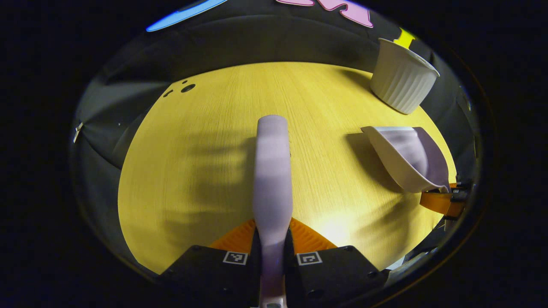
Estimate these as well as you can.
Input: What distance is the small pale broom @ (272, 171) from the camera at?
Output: 116mm
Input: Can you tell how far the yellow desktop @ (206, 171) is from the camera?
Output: 189mm
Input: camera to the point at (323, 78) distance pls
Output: 335mm
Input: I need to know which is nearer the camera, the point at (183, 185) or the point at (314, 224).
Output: The point at (314, 224)
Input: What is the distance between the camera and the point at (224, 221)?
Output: 154mm
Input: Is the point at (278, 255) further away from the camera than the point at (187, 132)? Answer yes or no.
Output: No
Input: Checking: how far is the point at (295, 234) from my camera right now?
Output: 101mm
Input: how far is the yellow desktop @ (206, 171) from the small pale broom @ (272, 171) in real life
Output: 126mm
